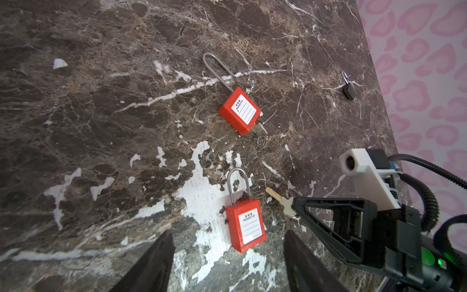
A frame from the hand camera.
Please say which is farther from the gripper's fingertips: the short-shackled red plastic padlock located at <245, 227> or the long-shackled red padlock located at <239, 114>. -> The long-shackled red padlock.
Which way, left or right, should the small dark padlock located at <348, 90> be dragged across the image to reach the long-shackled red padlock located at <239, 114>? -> Left.
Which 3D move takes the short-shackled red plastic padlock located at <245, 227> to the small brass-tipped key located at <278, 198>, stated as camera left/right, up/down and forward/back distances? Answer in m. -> Right 0.052m; up 0.018m; forward 0.045m.
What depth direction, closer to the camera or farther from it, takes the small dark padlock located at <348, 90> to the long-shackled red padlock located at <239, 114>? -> Closer.
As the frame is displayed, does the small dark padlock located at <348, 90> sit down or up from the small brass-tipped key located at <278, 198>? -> Up.
